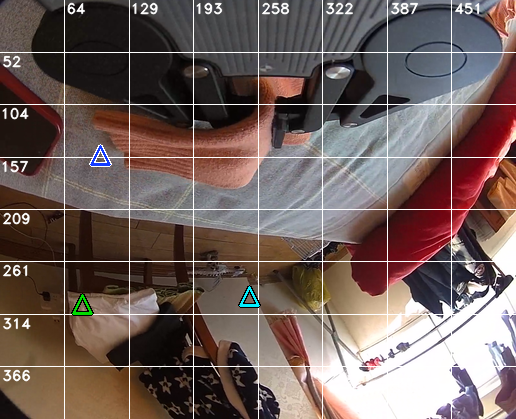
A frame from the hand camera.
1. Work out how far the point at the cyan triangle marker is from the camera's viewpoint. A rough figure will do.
That's 145 centimetres.
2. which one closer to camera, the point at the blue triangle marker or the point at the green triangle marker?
The point at the blue triangle marker, I think.
